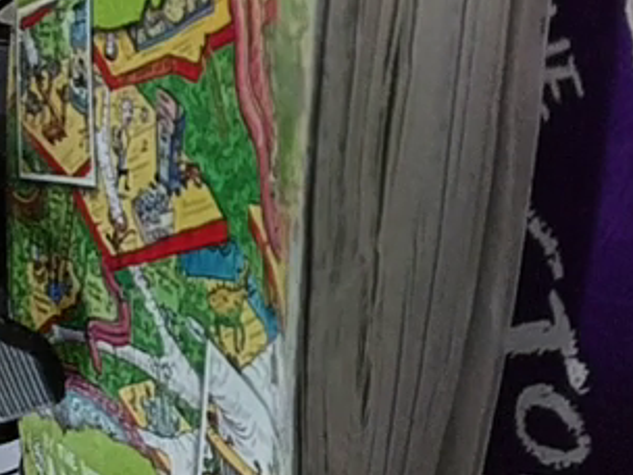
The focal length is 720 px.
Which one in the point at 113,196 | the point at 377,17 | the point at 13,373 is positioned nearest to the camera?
the point at 377,17

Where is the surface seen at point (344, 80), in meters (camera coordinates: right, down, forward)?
(0.003, -0.014, 0.065)

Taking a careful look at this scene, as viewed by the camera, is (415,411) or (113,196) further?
(113,196)

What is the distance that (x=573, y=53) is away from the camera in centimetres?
7.2

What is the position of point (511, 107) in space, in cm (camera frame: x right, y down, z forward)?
(2.1, -1.4, 7.5)

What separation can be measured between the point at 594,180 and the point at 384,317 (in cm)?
2.7

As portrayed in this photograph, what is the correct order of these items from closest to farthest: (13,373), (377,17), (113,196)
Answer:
1. (377,17)
2. (113,196)
3. (13,373)

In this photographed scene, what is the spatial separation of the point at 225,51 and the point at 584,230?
0.046 metres

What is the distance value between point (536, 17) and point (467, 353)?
4.0 cm

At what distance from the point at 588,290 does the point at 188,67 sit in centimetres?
5.7

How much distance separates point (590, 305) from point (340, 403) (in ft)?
0.096

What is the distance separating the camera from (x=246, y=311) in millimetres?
86

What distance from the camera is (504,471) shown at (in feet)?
0.293

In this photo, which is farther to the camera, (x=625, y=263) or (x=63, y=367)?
(x=63, y=367)

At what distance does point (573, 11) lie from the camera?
7.1 cm

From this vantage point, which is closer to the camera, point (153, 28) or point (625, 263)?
point (625, 263)

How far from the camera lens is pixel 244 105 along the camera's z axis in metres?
0.081

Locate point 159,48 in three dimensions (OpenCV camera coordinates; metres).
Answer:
(-0.022, -0.026, 0.096)

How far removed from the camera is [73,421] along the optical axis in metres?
0.140

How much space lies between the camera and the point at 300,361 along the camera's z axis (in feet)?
0.230

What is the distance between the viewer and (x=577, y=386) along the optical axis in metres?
0.078

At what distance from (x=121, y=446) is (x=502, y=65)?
3.68 inches

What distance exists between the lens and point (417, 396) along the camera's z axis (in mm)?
77
